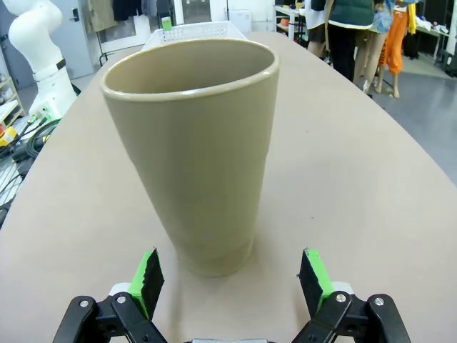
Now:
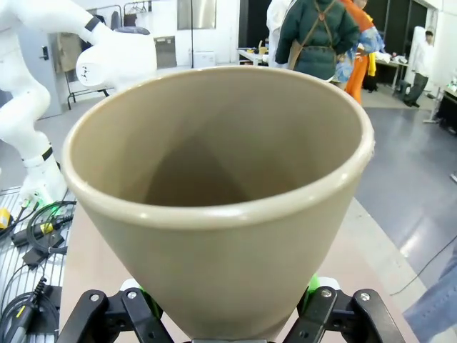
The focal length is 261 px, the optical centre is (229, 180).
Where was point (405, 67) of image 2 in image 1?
[446, 37]
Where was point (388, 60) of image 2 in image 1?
[428, 28]
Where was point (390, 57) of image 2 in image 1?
[431, 26]
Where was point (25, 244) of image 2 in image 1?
[25, 158]
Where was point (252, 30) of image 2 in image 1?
out of view
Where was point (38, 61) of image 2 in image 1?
[69, 22]
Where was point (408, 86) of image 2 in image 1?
[450, 56]
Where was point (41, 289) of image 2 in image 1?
hidden
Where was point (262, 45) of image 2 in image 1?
[298, 1]
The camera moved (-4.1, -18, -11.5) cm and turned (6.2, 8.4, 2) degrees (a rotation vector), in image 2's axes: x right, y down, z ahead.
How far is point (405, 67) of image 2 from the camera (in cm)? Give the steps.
In image 1: (446, 37)
Lens distortion: too large to triangulate
Estimated depth ~ 409.7 cm
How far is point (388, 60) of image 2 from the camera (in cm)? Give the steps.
In image 1: (428, 28)
Lens distortion: too large to triangulate
Estimated depth ~ 378.9 cm
